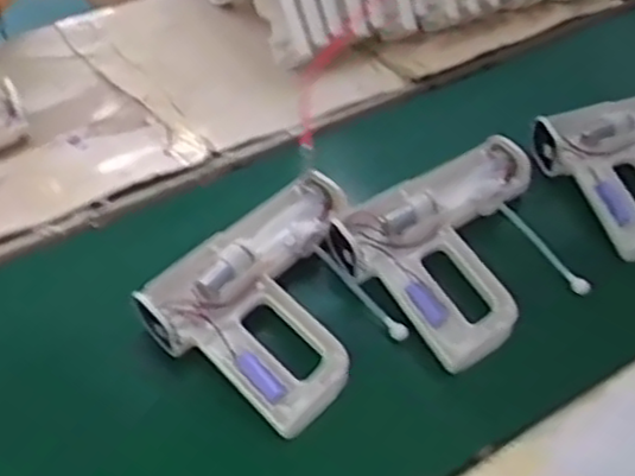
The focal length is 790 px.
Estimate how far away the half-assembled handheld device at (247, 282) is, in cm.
69.5
